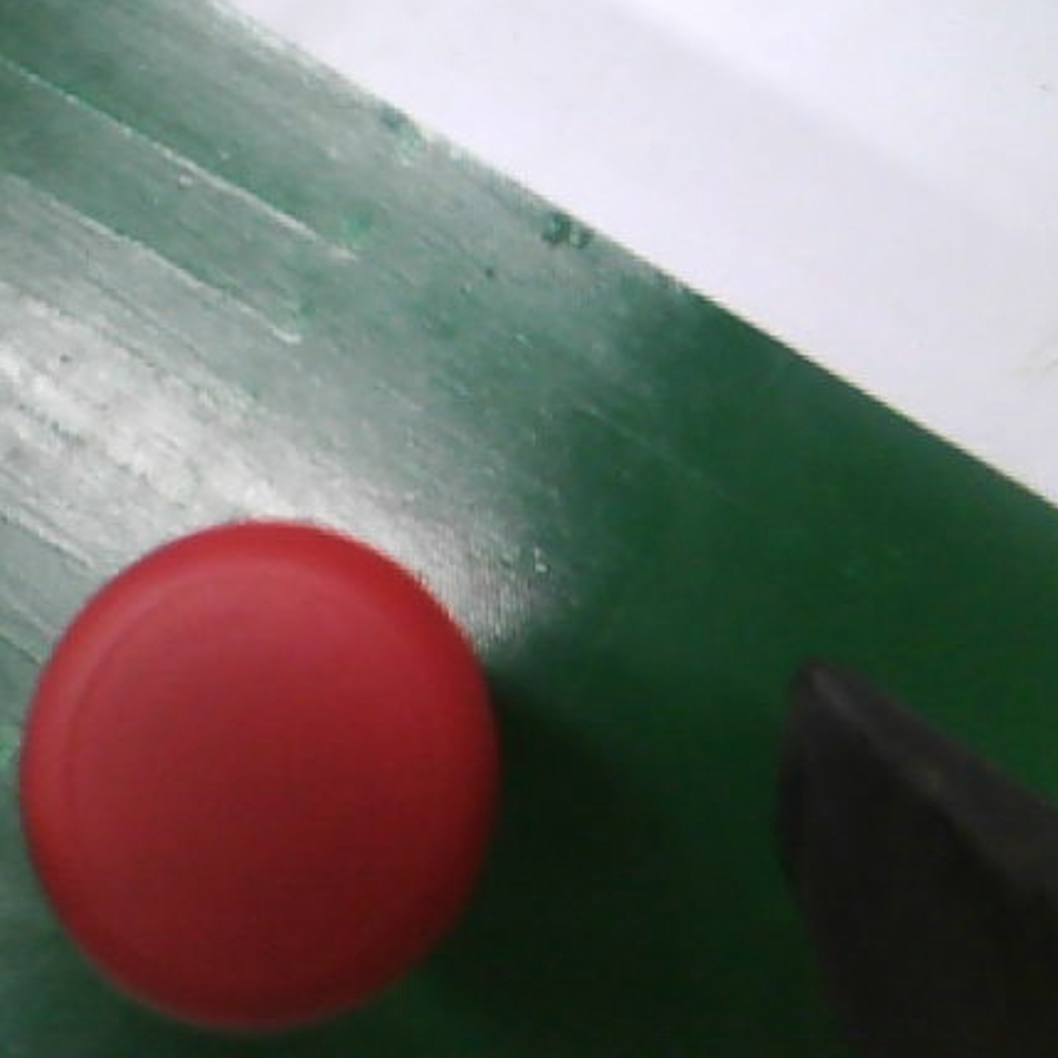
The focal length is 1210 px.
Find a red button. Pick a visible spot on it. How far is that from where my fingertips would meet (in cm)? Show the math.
Where the fingertips would meet: pixel (398, 771), depth ≈ 11.7 cm
Red button: pixel (262, 731), depth ≈ 10.6 cm
Forward = object depth - fingertip depth = 10.6 - 11.7 = -1.1 cm
Right of the fingertips ≈ -1.2 cm
Down from the fingertips ≈ -0.6 cm
Straight-line distance = √(forward² + right² + down²) = √((-1.1)² + (-1.2)² + (-0.6)²) = 1.7 cm
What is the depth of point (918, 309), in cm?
24.7
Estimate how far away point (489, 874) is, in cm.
16.3
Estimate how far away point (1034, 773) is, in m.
0.162
